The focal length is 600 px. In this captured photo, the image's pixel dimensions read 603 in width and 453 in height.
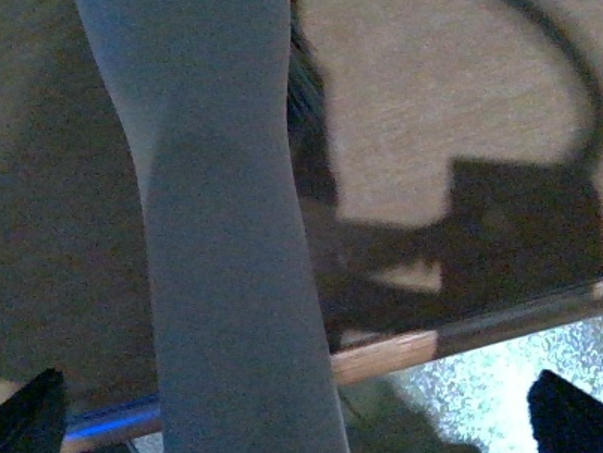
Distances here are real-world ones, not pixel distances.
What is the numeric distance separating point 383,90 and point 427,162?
0.068 ft

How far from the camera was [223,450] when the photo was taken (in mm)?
77

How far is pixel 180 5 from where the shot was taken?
0.094 meters

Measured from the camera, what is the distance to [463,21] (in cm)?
15.0

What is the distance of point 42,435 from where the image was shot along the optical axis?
3.38 inches

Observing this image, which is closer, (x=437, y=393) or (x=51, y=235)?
(x=51, y=235)

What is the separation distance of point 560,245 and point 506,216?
0.046 feet

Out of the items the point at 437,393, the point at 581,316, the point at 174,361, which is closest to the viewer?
the point at 174,361

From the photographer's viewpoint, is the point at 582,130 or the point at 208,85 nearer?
the point at 208,85

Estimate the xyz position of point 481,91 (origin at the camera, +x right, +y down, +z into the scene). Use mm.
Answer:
(43, -32, 149)

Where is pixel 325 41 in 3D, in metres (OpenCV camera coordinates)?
(0.006, -0.046, 0.154)

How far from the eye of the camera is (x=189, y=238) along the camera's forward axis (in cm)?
8.5

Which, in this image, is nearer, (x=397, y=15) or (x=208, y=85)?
(x=208, y=85)

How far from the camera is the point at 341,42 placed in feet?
0.503

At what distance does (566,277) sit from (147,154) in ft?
0.338

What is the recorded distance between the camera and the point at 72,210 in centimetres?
15.7

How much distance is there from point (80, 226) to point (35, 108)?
0.116 feet

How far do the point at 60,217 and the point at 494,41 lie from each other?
0.119m

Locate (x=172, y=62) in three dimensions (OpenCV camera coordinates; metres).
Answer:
(-0.020, -0.026, 0.093)

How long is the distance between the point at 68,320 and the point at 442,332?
9.8cm

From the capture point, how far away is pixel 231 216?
0.086 m

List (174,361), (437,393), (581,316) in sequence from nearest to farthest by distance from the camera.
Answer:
(174,361) < (581,316) < (437,393)

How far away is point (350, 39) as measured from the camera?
153 mm
